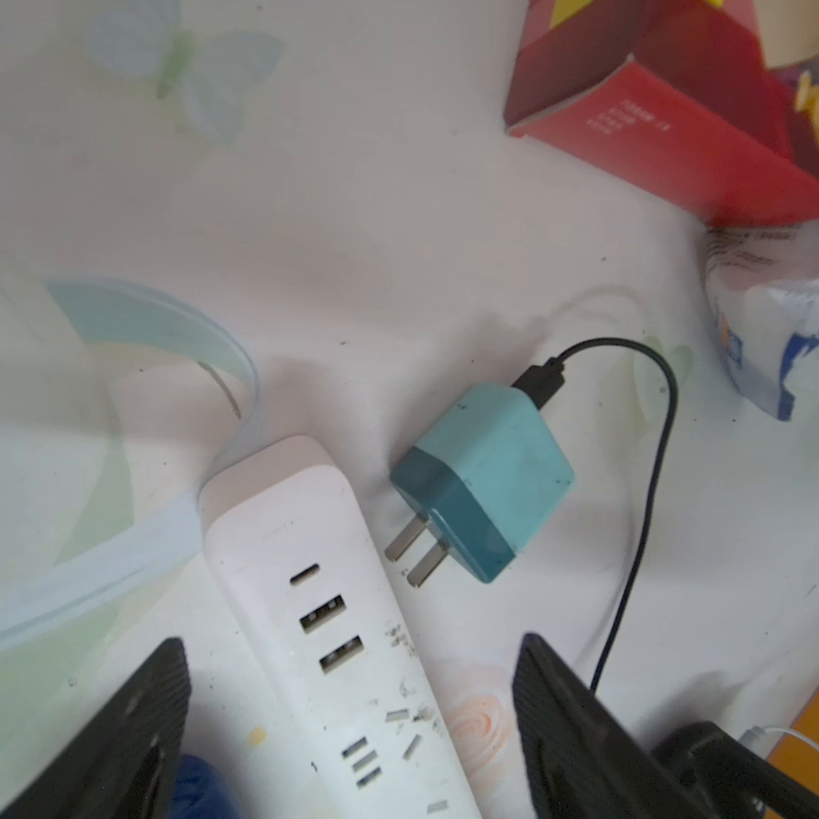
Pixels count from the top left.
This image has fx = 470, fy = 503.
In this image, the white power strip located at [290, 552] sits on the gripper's left.
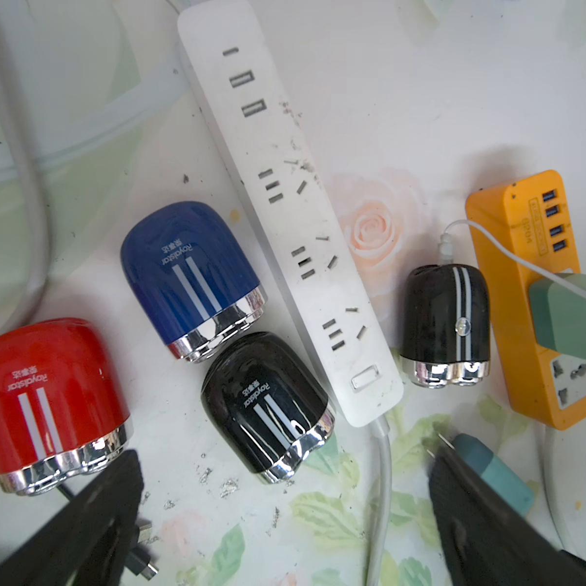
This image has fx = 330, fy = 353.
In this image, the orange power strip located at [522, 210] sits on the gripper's right.
